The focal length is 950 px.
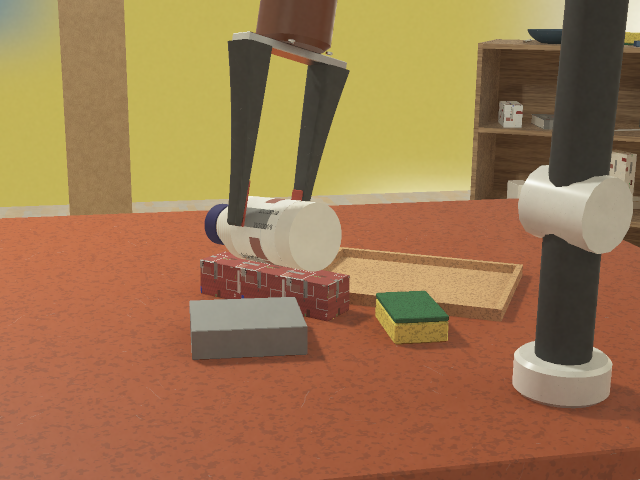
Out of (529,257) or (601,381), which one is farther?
(529,257)

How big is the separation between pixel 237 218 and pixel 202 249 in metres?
0.728

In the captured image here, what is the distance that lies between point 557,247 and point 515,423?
0.516 ft

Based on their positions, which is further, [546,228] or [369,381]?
[369,381]

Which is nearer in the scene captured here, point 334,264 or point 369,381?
point 369,381

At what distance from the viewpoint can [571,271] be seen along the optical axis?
830 millimetres

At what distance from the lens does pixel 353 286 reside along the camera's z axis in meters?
1.181

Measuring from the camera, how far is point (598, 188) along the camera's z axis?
0.797 metres

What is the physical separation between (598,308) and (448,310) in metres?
0.184

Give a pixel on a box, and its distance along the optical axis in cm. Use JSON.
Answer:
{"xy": [276, 282], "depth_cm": 108.9}

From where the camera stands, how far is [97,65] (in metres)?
4.206

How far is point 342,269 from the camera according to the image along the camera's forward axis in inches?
49.33

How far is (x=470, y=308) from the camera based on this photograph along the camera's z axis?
3.530ft

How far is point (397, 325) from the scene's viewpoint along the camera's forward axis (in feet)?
3.242

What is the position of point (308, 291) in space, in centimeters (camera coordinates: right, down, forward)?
(-1.3, 5.8, 106.7)

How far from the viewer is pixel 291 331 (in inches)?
37.60

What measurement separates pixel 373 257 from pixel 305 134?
63.7 cm

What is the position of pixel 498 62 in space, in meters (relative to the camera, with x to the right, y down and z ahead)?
(0.606, -0.602, 3.221)
